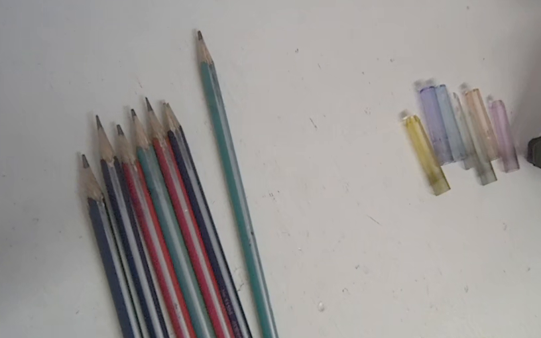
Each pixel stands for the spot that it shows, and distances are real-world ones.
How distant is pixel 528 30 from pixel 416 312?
9.57 inches

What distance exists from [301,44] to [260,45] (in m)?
0.03

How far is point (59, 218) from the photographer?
195 mm

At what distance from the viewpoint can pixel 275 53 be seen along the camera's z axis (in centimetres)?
25.3

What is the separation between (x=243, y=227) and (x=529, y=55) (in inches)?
10.73

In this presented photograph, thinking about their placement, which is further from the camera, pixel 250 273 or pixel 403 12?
pixel 403 12

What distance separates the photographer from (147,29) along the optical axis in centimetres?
22.9

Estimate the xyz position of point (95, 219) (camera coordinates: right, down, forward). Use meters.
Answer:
(-0.071, 0.021, 0.198)

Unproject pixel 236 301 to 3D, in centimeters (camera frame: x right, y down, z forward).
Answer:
(-1.4, 5.9, 20.8)

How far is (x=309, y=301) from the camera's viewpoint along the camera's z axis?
8.76 inches

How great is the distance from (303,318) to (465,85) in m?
0.19

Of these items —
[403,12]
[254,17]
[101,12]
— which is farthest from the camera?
[403,12]

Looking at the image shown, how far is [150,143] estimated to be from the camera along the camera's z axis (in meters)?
0.22

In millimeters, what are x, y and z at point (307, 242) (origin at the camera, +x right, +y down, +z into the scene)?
(21, 37, 231)

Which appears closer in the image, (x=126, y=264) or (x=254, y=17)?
(x=126, y=264)

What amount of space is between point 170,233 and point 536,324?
0.793 feet

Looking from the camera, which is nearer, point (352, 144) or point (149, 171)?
point (149, 171)

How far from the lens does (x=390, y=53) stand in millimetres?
283

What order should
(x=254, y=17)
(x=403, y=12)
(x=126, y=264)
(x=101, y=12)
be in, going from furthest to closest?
(x=403, y=12)
(x=254, y=17)
(x=101, y=12)
(x=126, y=264)

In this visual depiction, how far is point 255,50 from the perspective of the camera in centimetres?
24.8

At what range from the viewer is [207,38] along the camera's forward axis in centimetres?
24.0

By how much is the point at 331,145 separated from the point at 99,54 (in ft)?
0.40

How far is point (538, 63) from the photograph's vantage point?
0.34 meters
